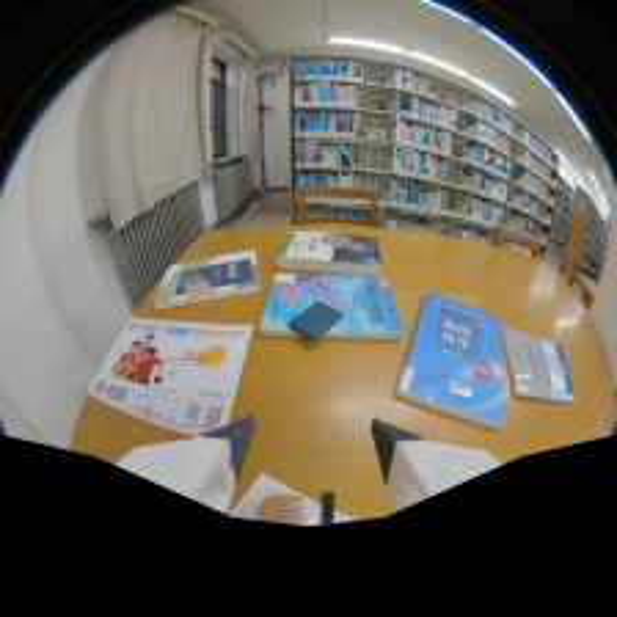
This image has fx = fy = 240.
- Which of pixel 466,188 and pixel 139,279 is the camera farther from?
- Pixel 466,188.
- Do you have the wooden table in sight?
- Yes.
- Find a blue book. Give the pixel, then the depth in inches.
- 458,356, 13.9 inches
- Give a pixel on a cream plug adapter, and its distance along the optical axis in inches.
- Not visible.
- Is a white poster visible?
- Yes.
